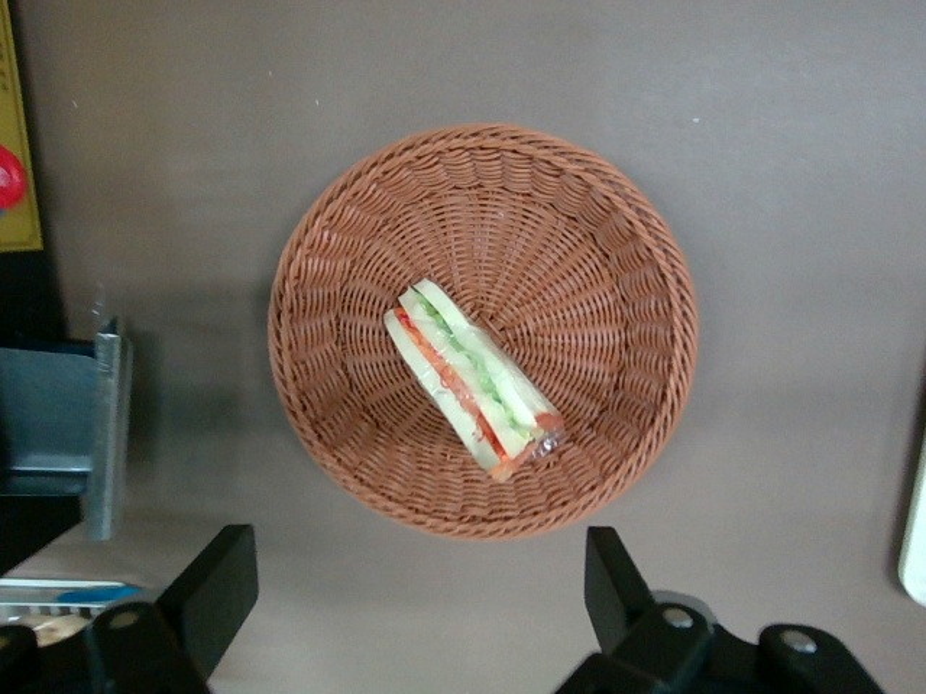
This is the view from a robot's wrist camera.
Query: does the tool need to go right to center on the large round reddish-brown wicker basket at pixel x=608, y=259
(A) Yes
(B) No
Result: (A) Yes
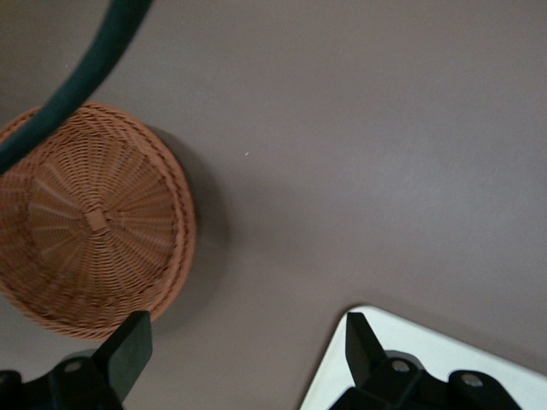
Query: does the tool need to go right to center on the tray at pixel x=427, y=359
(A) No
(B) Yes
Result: (B) Yes
